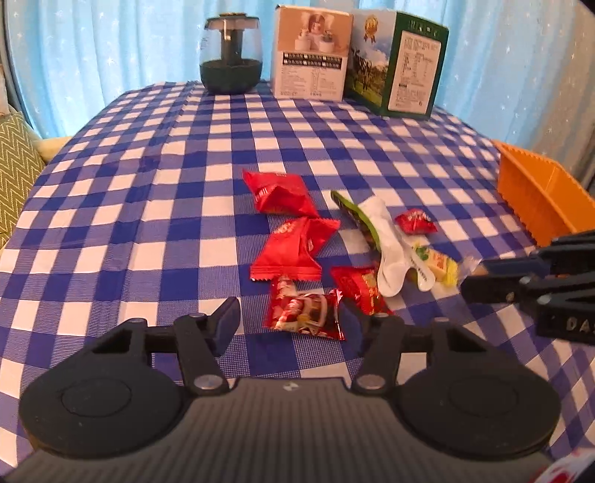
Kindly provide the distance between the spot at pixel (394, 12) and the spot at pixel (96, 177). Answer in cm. About 49.9 cm
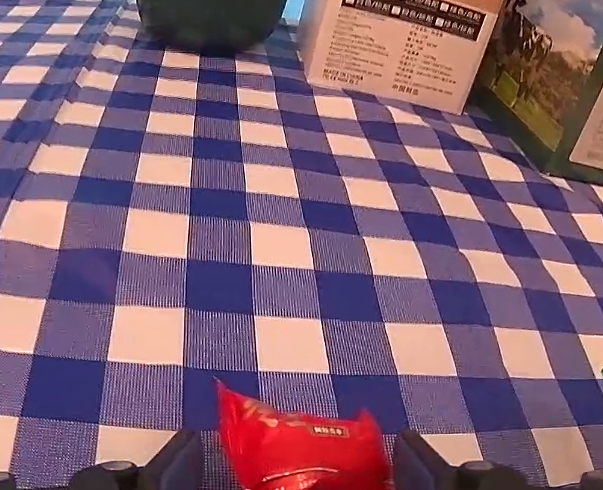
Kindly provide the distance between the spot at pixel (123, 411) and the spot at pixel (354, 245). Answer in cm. About 14.2 cm
